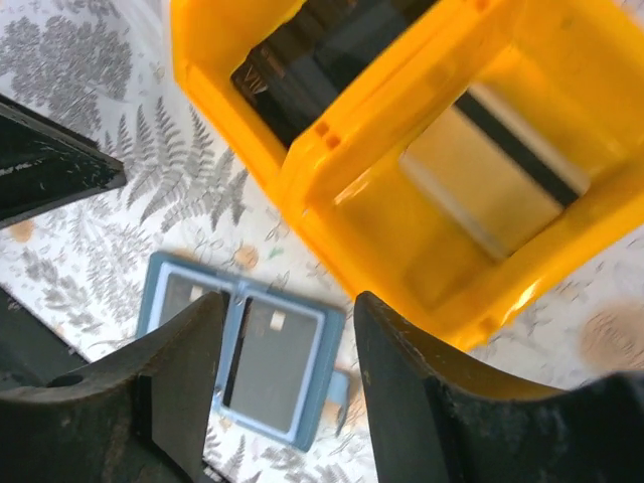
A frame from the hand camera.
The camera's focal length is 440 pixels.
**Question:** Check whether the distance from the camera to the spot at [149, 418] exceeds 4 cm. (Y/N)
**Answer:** Y

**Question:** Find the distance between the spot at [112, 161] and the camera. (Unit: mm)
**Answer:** Close to 224 mm.

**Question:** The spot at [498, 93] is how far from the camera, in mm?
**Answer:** Approximately 265 mm.

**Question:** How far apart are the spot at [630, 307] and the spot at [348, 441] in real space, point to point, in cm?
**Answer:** About 19.0 cm apart.

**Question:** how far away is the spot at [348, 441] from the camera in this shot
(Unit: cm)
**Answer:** About 30.0 cm.

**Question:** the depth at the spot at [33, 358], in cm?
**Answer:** The spot at [33, 358] sits about 37.2 cm away.

